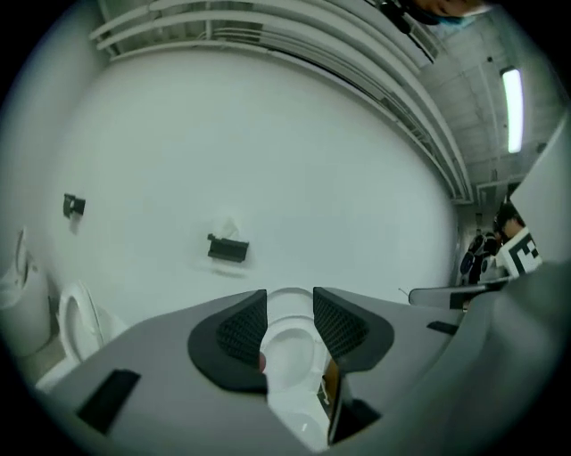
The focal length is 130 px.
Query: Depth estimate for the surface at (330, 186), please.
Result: 71.5 cm
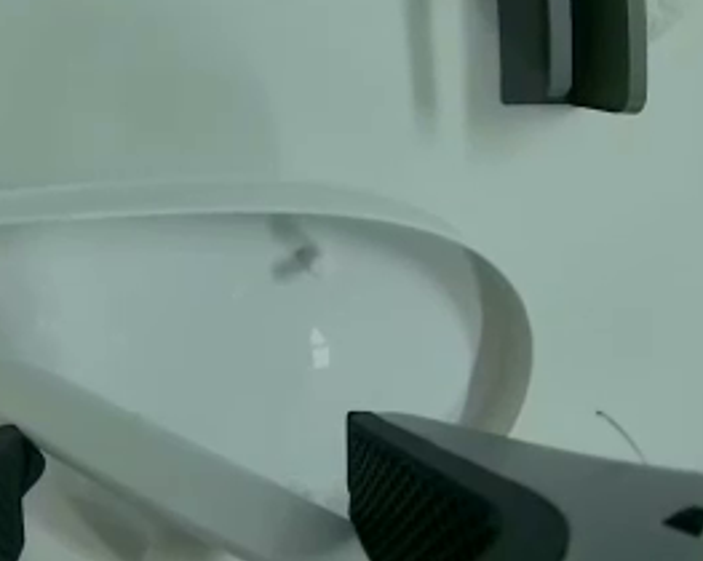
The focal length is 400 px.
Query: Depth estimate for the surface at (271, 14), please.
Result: 33.2 cm
